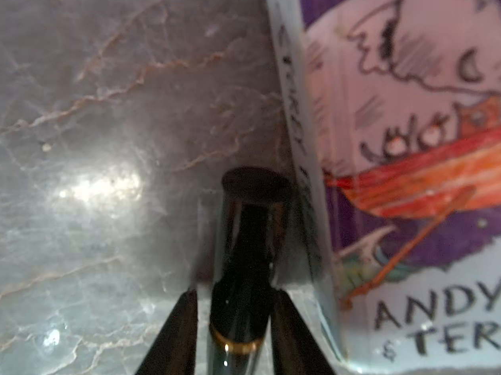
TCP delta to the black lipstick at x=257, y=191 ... right: 0.7 centimeters, up: 4.5 centimeters, forward: 0.2 centimeters
